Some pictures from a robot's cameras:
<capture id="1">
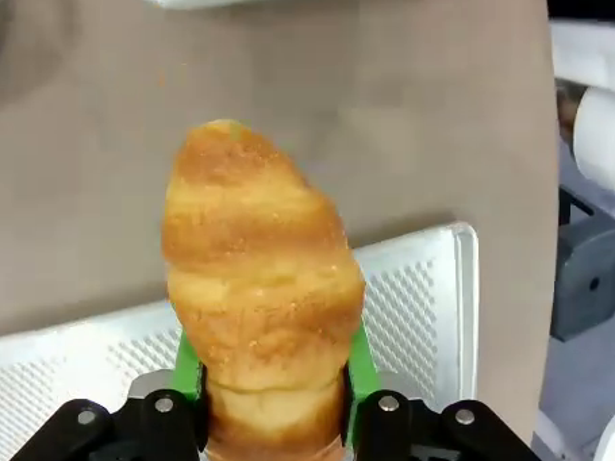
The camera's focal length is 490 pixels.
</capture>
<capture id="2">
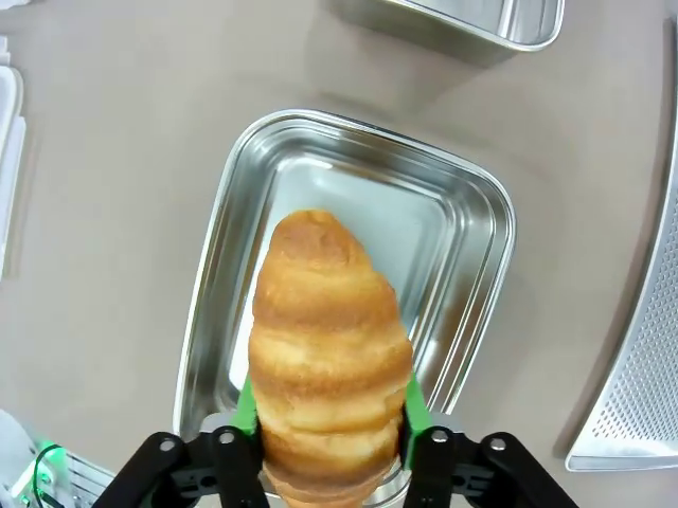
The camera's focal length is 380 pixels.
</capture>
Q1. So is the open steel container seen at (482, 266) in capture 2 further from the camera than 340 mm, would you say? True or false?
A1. false

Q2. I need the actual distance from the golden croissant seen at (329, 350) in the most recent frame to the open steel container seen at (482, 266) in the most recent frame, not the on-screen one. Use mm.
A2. 101

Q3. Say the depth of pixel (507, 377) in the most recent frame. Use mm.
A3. 231

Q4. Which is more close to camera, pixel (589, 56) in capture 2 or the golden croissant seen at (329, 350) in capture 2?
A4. golden croissant seen at (329, 350) in capture 2

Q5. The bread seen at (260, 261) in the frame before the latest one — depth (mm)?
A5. 110

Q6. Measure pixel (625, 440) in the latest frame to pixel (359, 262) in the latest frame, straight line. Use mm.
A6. 331

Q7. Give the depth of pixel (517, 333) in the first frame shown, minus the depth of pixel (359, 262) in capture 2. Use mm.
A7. 259

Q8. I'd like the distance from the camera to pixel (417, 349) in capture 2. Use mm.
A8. 213

